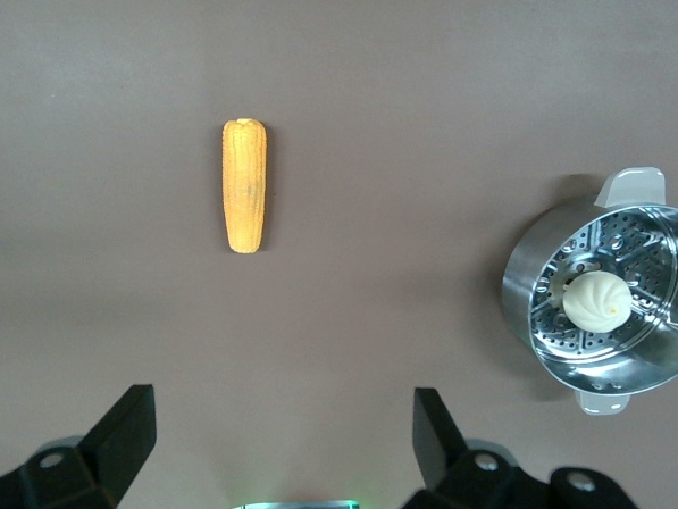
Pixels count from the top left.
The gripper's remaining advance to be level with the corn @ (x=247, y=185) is 34.5cm.
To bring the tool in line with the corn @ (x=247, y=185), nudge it left.
